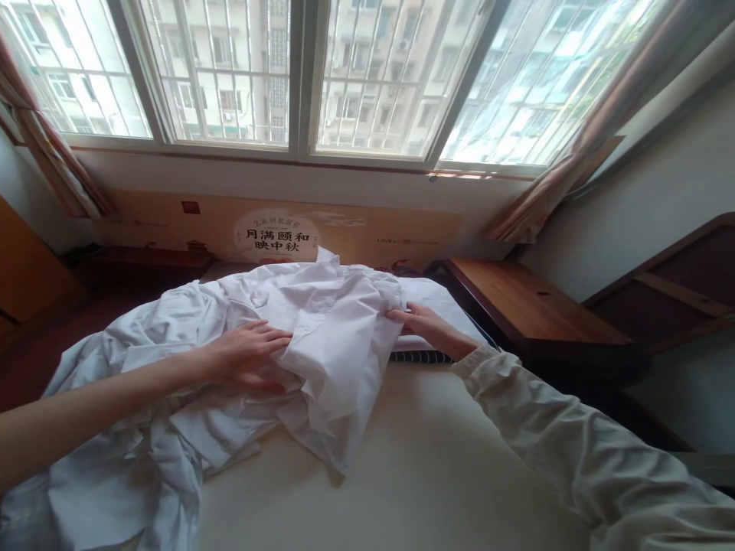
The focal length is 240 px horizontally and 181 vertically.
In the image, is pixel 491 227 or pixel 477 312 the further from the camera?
pixel 491 227

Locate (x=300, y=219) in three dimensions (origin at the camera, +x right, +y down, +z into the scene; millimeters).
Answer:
(-386, -432, 1358)

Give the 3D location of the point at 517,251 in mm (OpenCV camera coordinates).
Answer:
(854, -185, 1700)

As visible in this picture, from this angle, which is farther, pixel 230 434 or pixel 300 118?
pixel 300 118

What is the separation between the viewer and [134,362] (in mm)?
300

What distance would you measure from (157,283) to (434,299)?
1.443 metres

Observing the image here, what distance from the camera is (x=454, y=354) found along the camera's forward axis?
1.392ft

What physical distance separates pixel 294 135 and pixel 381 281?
1098 millimetres

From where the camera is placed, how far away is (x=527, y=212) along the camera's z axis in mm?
1521

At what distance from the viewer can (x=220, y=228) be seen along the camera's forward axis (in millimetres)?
1328

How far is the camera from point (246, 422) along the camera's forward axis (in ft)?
1.012

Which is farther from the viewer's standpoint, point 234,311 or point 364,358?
point 234,311

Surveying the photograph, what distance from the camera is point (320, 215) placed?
1327 mm

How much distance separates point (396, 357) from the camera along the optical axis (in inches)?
19.01

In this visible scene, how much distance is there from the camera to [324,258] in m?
0.661

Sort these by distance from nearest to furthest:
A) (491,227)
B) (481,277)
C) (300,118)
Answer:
1. (300,118)
2. (481,277)
3. (491,227)

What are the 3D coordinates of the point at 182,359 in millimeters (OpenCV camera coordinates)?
(-253, 155, 285)

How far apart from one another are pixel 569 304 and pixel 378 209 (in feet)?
3.637

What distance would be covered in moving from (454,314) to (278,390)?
422 millimetres

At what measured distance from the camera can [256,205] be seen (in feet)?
4.111

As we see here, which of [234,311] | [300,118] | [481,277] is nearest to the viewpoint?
[234,311]

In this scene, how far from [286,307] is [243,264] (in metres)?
1.250

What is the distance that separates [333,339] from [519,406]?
0.823 feet
